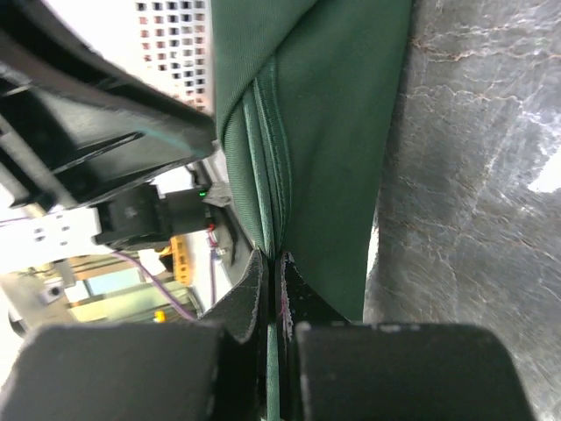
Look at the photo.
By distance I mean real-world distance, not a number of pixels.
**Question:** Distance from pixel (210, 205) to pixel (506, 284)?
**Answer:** 40.4cm

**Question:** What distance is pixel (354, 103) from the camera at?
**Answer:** 12.8cm

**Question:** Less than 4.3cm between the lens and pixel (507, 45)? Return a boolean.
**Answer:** false

